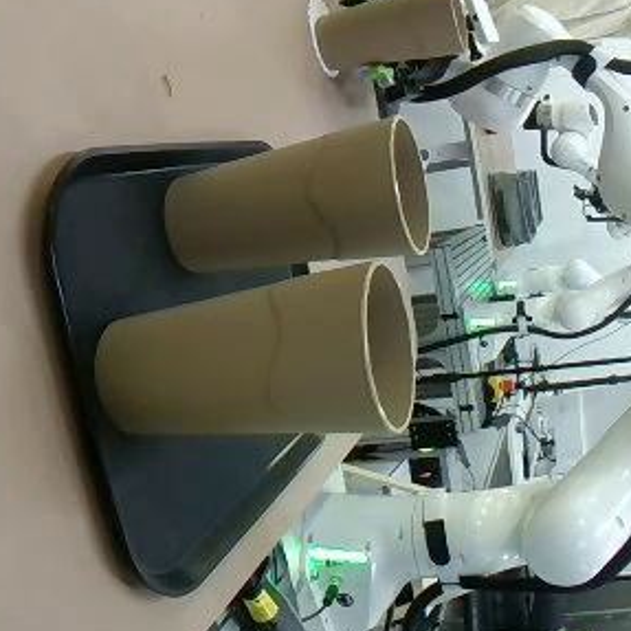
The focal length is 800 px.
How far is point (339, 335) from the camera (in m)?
0.361
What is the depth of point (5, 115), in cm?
35.6
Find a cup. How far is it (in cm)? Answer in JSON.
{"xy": [337, 194], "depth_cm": 45.3}
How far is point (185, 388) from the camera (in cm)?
39.5
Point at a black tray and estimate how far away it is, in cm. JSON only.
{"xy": [179, 497], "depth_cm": 48.8}
